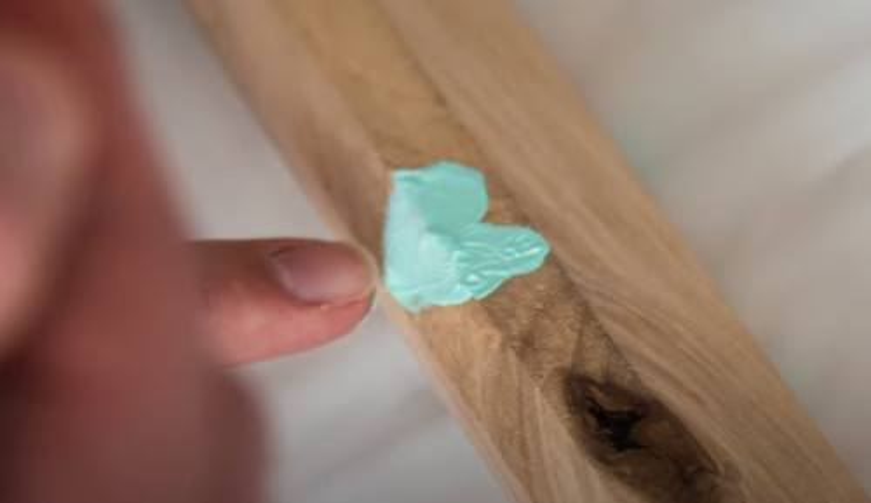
Input: Depth to the teal paint blob near [450, 239], please. [millimetres] Format: JSON
Output: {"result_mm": 153}
Input: the depth at point [504, 429] in millimetres? Format: JSON
Output: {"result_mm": 153}
Input: Please report the distance between the lens and point [852, 140]. [millimetres] Format: JSON
Output: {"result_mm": 167}
Input: Next, the distance between point [852, 140] and the teal paint blob near [450, 239]. [millimetres] Format: JSON
Output: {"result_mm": 56}
Input: Point [826, 284] closer than 270 mm to the lens? Format: JSON
Output: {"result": true}
Input: How far does point [495, 103] lie from the point of view of this shot in millimetres? Format: JSON
Output: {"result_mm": 163}
